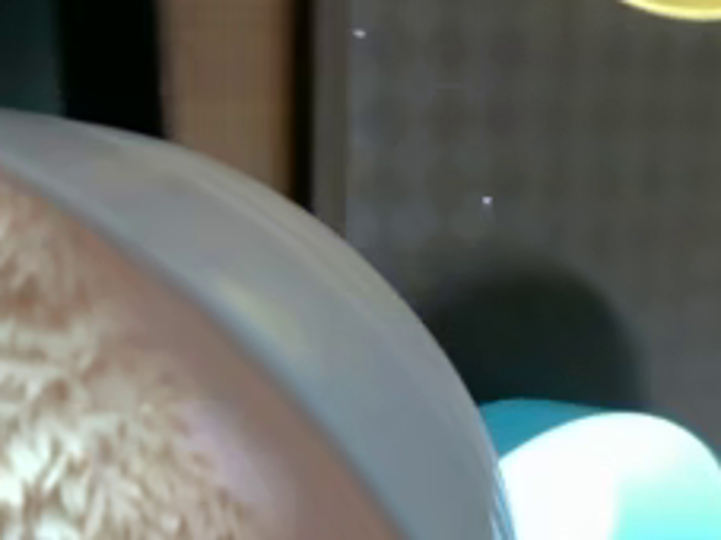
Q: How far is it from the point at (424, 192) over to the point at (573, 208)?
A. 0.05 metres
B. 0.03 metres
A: A.
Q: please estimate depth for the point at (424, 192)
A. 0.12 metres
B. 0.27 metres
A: B.
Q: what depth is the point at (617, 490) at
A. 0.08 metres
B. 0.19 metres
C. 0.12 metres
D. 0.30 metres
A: D.
